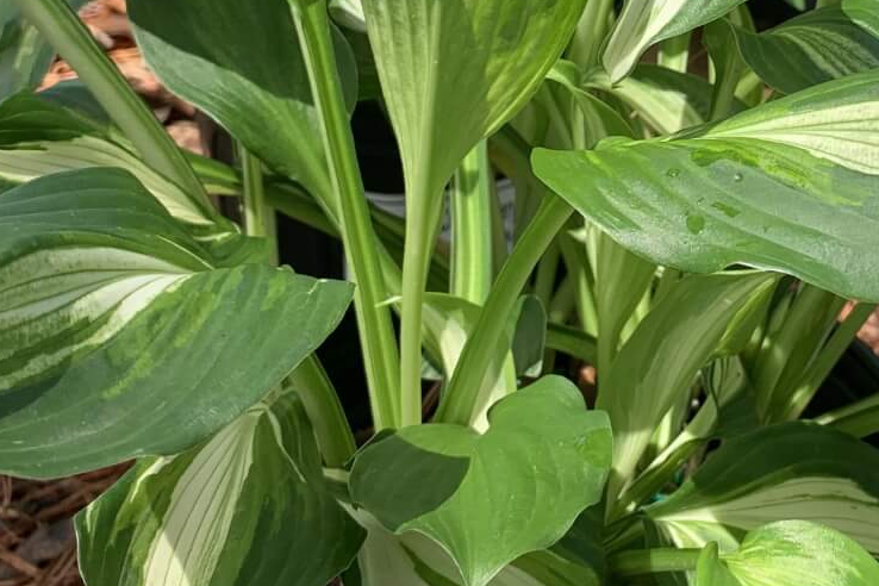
the leaf stem near (350, 214) depth estimate = 623 millimeters
